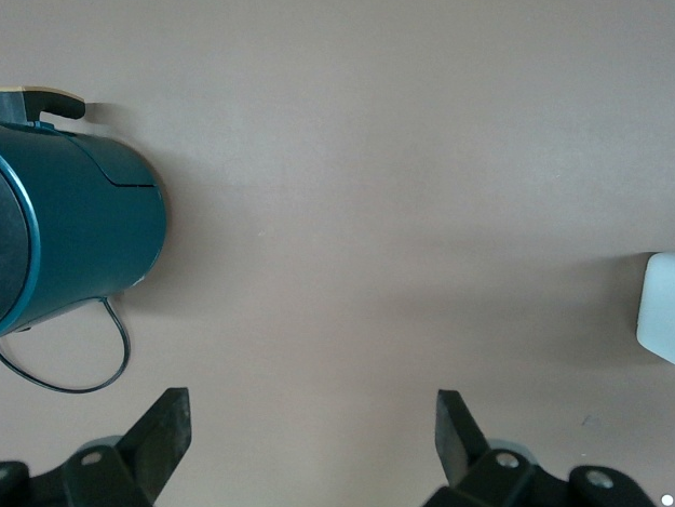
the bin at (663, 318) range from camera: 55.4 centimetres
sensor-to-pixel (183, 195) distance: 61.0 centimetres
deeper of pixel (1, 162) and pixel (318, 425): pixel (318, 425)
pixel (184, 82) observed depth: 58.8 centimetres
